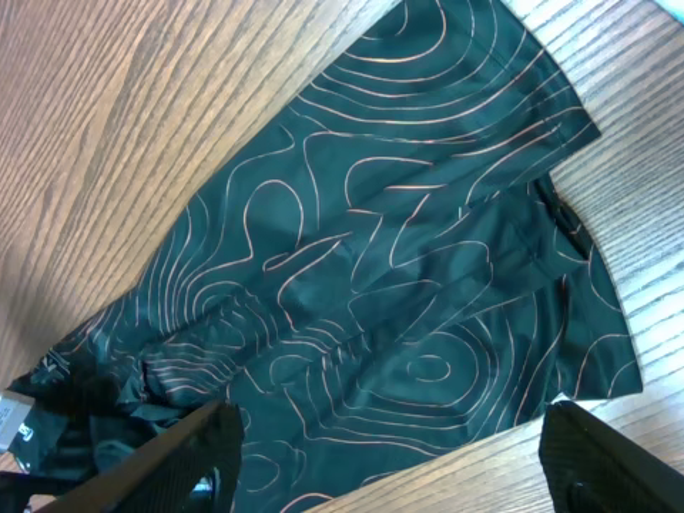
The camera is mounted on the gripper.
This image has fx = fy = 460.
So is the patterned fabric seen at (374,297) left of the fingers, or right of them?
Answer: left
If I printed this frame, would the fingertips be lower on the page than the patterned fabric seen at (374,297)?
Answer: yes
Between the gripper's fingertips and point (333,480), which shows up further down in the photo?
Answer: point (333,480)
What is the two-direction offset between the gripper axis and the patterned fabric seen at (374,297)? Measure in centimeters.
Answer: left: 1, down: 7
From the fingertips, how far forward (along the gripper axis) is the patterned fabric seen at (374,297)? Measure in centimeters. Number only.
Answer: 18
